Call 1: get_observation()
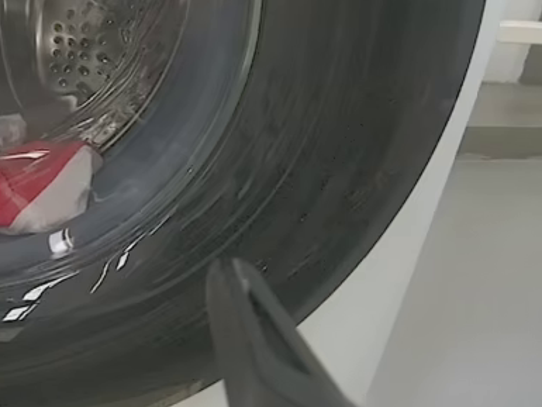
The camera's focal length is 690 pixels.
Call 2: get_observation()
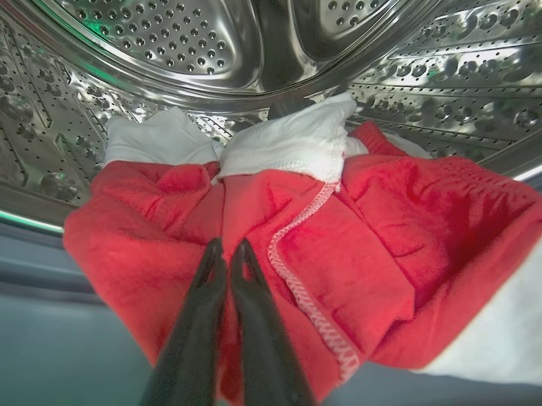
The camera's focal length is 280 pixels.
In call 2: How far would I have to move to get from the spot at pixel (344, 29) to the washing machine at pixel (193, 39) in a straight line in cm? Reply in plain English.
They're about 18.1 cm apart.
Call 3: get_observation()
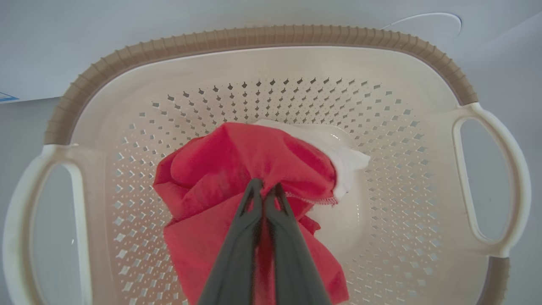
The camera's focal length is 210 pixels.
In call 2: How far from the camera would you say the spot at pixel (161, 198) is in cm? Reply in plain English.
Somewhere near 12.8 cm.
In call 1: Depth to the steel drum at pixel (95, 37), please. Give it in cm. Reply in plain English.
The depth is 38.4 cm.
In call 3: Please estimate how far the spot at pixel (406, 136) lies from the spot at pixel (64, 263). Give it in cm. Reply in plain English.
Looks like 40.0 cm.
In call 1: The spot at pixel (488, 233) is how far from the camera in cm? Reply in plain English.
Roughly 128.5 cm from the viewpoint.
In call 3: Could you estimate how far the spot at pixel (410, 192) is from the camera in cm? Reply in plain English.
About 17.3 cm.
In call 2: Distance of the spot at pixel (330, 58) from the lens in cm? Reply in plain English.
The depth is 36.9 cm.
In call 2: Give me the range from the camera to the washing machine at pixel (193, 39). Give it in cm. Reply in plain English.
I'd estimate 33.5 cm.
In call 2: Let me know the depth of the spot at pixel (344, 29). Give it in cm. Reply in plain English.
Around 34.1 cm.
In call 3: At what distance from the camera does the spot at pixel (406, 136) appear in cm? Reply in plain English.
17.1 cm or so.
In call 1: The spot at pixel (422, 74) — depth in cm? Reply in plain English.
I'd estimate 35.7 cm.
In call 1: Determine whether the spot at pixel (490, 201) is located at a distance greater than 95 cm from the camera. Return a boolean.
true
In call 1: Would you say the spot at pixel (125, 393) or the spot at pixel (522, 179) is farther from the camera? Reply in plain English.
That would be the spot at pixel (522, 179).
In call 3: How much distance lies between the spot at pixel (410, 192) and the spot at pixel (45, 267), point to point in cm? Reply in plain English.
That's roughly 41.2 cm.
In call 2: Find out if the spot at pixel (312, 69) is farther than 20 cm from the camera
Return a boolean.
true
